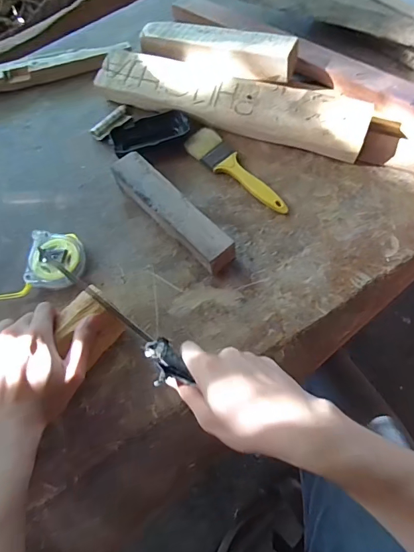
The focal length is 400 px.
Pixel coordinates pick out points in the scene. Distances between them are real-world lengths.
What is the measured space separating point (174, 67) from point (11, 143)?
26.5 cm

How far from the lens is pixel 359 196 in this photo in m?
0.535

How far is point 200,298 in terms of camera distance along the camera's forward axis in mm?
479

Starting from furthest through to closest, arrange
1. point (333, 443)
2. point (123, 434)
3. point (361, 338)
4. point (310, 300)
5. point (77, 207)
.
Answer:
1. point (361, 338)
2. point (77, 207)
3. point (310, 300)
4. point (123, 434)
5. point (333, 443)

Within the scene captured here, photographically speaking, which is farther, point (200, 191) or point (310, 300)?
point (200, 191)

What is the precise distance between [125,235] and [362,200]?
317 mm

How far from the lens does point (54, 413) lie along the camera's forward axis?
36.4 cm

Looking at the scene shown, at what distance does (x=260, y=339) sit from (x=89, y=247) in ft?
0.798

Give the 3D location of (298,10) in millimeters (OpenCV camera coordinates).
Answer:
(148, -429, 645)

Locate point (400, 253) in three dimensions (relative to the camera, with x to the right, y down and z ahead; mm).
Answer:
(241, -29, 498)

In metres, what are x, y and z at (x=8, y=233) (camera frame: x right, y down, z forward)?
(-0.260, -0.055, 0.524)

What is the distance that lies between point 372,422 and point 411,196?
0.310 m

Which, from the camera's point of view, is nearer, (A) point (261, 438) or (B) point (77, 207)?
(A) point (261, 438)

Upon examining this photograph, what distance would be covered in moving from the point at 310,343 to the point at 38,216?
386 millimetres

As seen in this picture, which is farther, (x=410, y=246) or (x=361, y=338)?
(x=361, y=338)

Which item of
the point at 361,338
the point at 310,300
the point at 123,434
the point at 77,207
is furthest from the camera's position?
the point at 361,338

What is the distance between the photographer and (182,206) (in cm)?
48.6

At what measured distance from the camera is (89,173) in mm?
564

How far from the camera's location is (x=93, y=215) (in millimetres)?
532

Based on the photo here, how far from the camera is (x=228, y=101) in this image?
0.564 meters

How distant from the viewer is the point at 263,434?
0.306 meters

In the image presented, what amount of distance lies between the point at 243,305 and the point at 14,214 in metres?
0.331

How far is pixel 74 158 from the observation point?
57.5 centimetres
